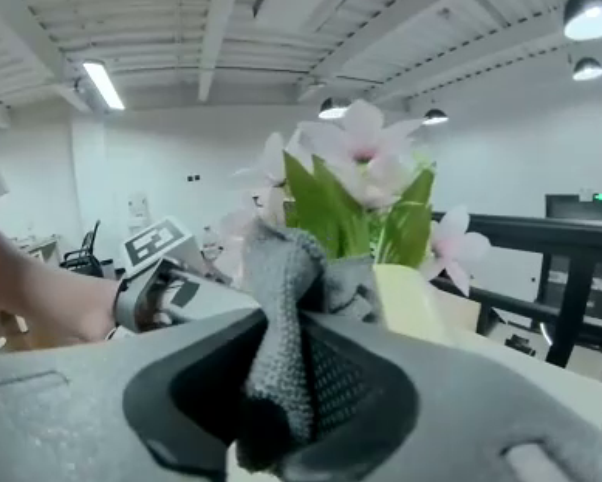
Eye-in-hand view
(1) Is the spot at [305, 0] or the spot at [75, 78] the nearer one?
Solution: The spot at [305, 0]
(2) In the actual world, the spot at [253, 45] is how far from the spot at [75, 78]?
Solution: About 2.57 m
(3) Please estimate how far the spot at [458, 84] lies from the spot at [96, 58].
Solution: About 6.96 m
